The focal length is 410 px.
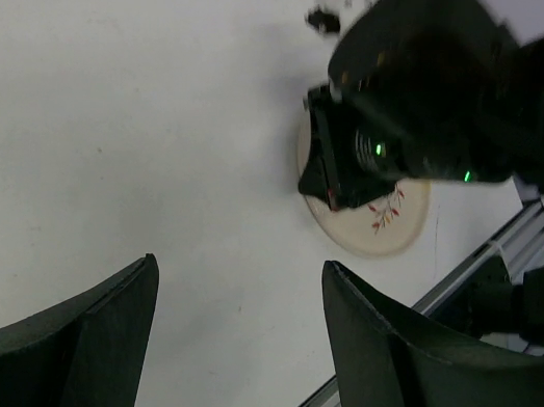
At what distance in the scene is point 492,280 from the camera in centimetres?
57.4

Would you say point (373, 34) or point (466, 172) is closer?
point (373, 34)

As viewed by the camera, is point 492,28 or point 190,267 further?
point 190,267

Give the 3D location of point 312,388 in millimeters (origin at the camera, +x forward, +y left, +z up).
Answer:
(389, -39, -180)

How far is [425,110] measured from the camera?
20.5cm

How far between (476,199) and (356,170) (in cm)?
38.2

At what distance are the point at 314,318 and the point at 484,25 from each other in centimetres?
29.6

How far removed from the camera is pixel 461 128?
8.32 inches

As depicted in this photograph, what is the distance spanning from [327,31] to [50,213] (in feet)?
0.812

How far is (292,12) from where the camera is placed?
470 mm

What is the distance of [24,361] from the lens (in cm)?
6.3

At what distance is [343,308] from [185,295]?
0.243m

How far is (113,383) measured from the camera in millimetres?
102

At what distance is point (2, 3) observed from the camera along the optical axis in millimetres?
300

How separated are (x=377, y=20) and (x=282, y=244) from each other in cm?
24.0

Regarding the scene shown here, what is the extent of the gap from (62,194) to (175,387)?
174 mm

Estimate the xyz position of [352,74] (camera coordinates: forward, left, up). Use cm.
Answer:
(20.1, -3.9, 6.3)

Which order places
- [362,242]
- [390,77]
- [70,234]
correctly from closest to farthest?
[390,77]
[70,234]
[362,242]

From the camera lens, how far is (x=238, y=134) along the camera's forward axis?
39.7 cm

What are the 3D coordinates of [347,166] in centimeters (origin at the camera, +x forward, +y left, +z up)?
(31.2, -5.7, 2.8)

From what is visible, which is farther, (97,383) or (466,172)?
(466,172)

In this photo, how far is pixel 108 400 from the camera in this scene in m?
0.099

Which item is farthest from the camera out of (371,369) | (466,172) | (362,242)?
(362,242)
